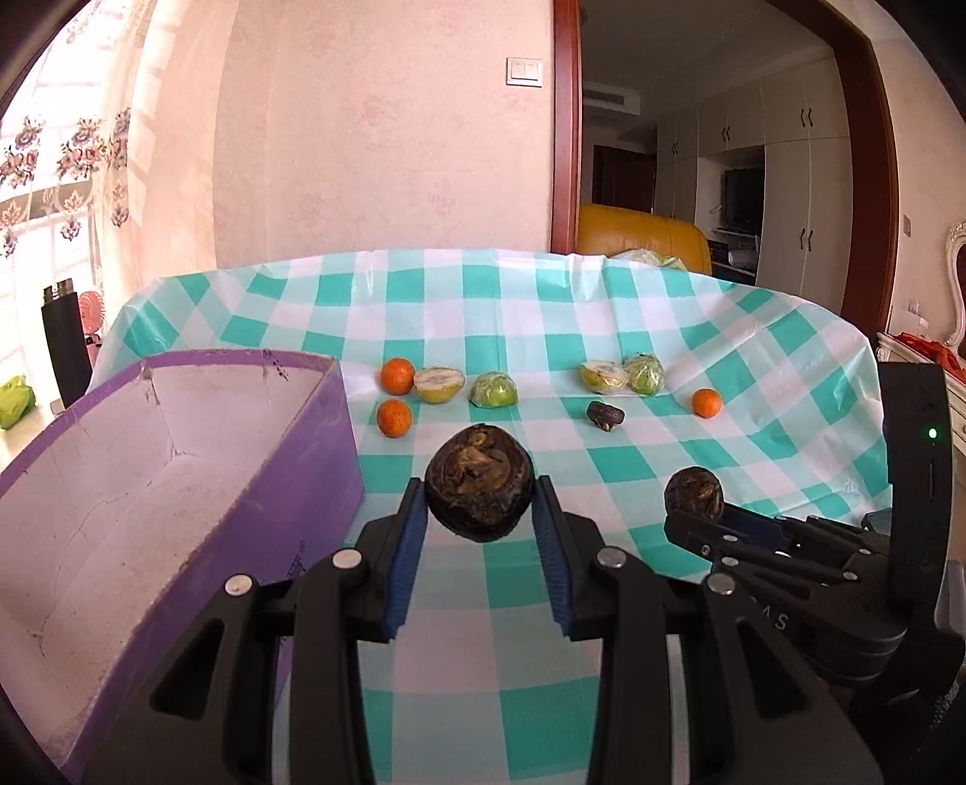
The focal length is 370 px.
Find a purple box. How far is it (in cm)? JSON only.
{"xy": [182, 483], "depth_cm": 27.3}
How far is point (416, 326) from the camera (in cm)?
51.9
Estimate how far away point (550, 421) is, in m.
0.414
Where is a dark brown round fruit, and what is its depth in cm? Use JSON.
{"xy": [479, 474], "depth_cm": 11.3}
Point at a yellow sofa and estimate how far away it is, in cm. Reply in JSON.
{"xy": [640, 233], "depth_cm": 137.8}
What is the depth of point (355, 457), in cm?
28.0
